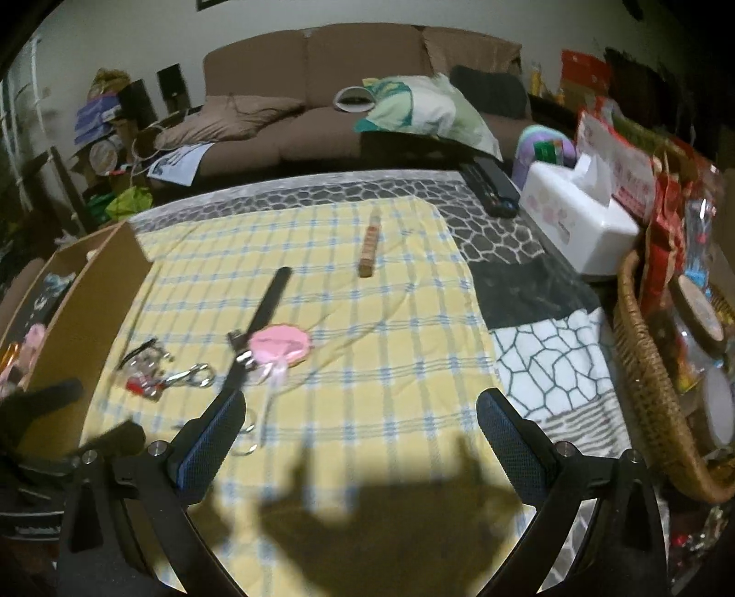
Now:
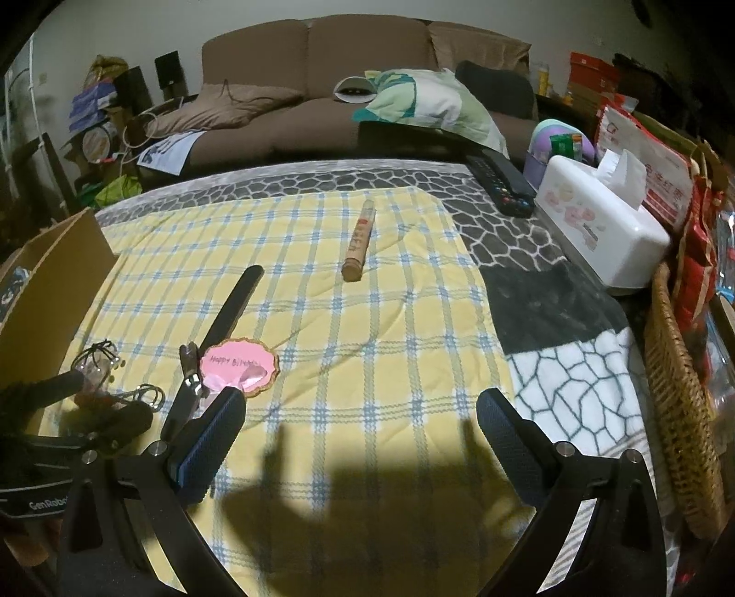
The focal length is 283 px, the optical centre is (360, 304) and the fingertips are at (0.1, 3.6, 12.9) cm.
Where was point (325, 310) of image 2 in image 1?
[346, 300]
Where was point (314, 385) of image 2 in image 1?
[342, 354]
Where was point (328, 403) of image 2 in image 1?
[353, 367]
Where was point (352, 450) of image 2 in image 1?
[373, 400]
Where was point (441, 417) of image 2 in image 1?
[438, 374]
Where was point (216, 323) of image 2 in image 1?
[258, 313]
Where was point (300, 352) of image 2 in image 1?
[328, 331]
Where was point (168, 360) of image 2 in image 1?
[217, 345]
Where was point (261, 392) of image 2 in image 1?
[301, 362]
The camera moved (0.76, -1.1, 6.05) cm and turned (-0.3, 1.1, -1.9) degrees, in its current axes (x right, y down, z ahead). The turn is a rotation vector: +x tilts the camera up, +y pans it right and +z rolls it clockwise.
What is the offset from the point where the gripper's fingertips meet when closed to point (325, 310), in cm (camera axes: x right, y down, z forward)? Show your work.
Match in image 1: (346, 300)
Lens distortion: small
Corrected for the turn = (346, 300) rotated by (0.3, -1.1, 1.9) degrees = (341, 298)
Parallax in x = 341 - 325 = 16 px
Pixels from centre = 341 - 360 = -19 px
Depth = (focal length * move right - pixels from centre * move ahead) / parallax = (283 * 0.76 - (-19) * 6.05) / 16 = (215.08 - (-114.95)) / 16 = 330.03 / 16 = 20.6 cm
Right of the camera = (x - centre x) * depth / focal length = (325 - 360) * 20.6 / 283 = -2.5 cm
Down from the camera = (y - centre y) * depth / focal length = (310 - 304) * 20.6 / 283 = 0.4 cm
From the fingertips = (right, down, depth) - fingertips = (-2.5, 0.4, 20.6) - (0.1, 3.6, 12.9) = (-2.6, -3.2, 7.7) cm
Is that point where the fingertips would close? no
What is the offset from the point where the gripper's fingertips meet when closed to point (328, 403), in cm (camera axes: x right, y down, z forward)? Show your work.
Match in image 1: (353, 367)
Lens distortion: too large to triangulate
Depth: about 16.3 cm
Right of the camera: about -2.0 cm
Down from the camera: about 6.0 cm
From the fingertips = (right, down, depth) - fingertips = (-2.0, 6.0, 16.3) - (0.1, 3.6, 12.9) = (-2.1, 2.4, 3.4) cm
Is that point where the fingertips would close? no
